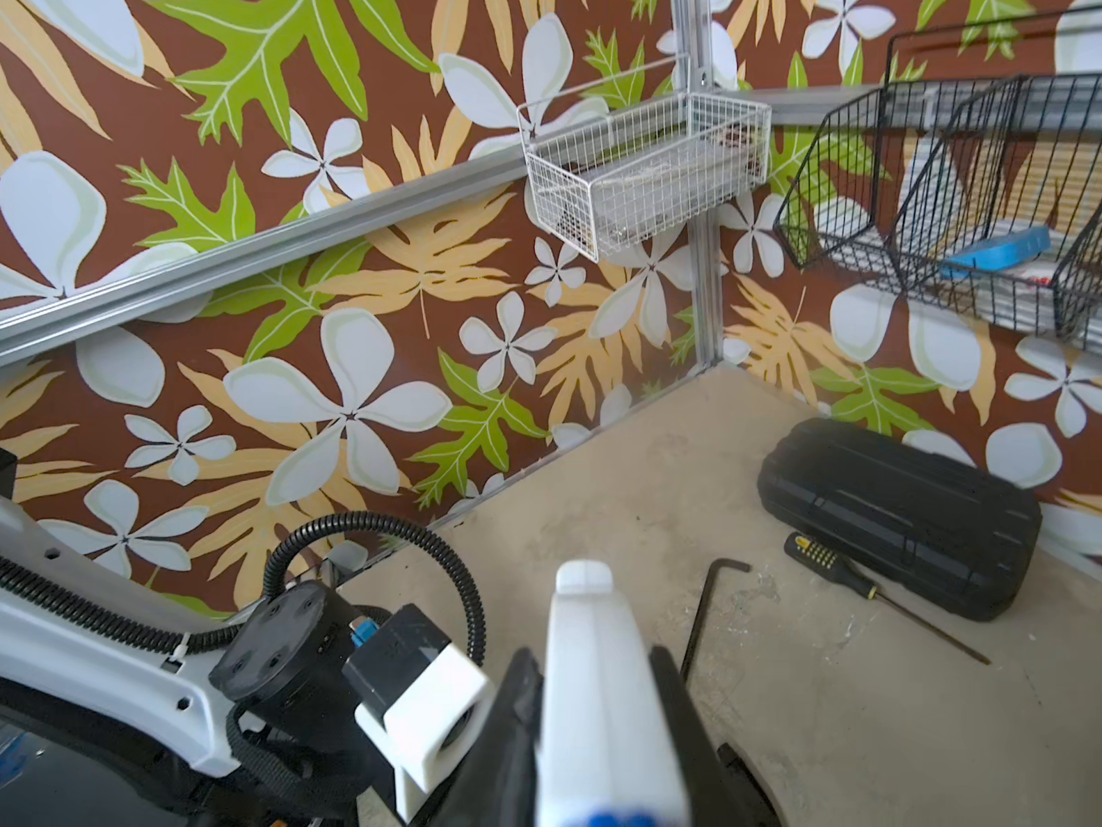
Width of the black case greater than 0.09 m?
A) No
B) Yes
B) Yes
What is the direct line distance between the black case located at [897, 513] and the white nozzle located at [597, 679]?
A) 0.24 m
B) 0.76 m
C) 0.52 m
D) 0.35 m
C) 0.52 m
